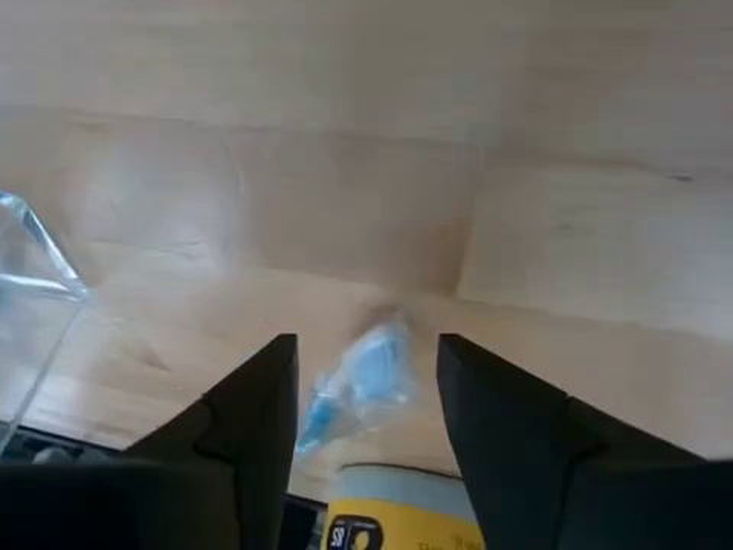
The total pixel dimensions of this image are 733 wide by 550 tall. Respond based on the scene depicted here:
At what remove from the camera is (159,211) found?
4.58 inches

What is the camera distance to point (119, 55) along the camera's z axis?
0.084m

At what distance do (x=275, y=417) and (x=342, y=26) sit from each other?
6.0cm

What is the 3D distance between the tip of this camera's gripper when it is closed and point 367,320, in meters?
0.028

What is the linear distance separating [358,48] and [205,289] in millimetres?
90

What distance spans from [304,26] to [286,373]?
0.056 m

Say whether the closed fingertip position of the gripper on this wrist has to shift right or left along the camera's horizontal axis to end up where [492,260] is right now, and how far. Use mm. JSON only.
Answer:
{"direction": "right", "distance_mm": 25}

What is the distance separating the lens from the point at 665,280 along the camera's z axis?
0.344 ft

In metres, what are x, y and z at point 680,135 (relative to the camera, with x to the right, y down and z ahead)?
(0.047, -0.021, 0.078)

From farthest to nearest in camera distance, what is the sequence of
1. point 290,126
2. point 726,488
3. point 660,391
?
point 660,391 > point 290,126 > point 726,488

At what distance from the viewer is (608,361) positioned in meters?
0.134

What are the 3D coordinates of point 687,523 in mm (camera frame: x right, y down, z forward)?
(28, 22, 45)

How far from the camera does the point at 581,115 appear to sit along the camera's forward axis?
7.8cm

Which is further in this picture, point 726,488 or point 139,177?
point 139,177

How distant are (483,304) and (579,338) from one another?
2.6cm

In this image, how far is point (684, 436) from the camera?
0.528 ft

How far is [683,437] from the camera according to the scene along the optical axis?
161 millimetres

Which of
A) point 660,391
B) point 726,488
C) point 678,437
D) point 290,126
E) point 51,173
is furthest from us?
point 678,437

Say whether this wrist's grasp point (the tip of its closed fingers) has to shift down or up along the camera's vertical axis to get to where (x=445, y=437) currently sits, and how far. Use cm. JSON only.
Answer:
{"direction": "down", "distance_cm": 4.9}

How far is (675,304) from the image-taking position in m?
0.110

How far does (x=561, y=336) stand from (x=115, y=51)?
11.8cm

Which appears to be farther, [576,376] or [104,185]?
[576,376]

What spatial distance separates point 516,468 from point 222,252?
0.279ft

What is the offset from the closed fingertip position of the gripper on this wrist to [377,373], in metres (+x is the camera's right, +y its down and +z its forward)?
(0.001, 0.010, 0.030)

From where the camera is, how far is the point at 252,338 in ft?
0.545

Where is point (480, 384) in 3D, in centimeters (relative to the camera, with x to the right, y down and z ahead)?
(1.9, 1.8, 8.5)

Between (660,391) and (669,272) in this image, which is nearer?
(669,272)
